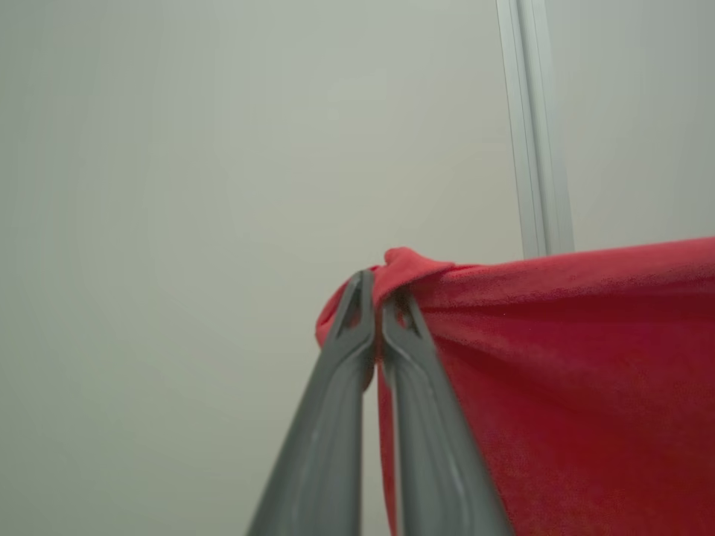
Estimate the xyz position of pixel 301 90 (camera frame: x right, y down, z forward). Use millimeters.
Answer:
(-75, -239, 487)

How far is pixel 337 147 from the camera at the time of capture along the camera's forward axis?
48.0 cm

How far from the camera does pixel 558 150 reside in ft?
1.51

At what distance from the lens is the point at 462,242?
0.47 meters

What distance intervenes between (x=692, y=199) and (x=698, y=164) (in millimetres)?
49

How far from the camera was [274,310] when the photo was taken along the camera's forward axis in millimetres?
461

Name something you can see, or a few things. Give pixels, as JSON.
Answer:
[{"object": "garment", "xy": [640, 371]}]

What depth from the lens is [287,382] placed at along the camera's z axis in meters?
0.45

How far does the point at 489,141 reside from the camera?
47.5cm

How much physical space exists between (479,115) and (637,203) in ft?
0.79

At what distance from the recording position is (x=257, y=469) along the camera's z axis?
1.427 ft

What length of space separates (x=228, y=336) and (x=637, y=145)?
587 millimetres

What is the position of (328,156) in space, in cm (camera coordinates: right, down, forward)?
(-3.7, -14.7, 48.0)

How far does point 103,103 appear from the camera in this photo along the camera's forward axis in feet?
1.60

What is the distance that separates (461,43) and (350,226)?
301mm
